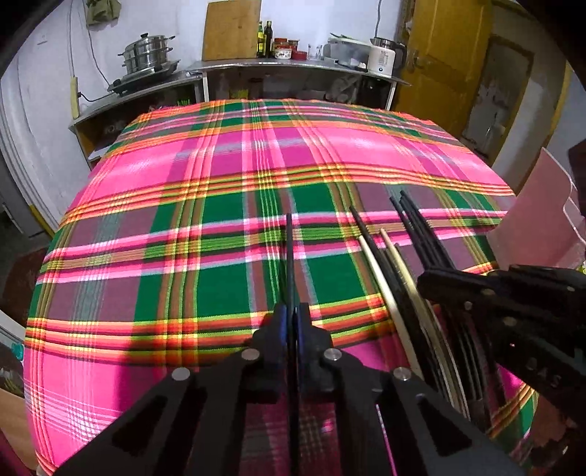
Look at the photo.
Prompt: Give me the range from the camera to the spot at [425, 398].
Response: 5.0 centimeters

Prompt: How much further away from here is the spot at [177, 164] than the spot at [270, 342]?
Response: 13.3 centimeters

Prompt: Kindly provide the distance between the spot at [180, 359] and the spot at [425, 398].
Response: 12.4 centimeters

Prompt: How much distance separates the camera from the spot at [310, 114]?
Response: 33.2 centimeters

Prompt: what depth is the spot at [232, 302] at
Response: 13.7 centimeters

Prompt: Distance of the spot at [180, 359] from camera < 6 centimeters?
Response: no

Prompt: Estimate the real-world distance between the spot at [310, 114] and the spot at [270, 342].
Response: 36.7 centimeters

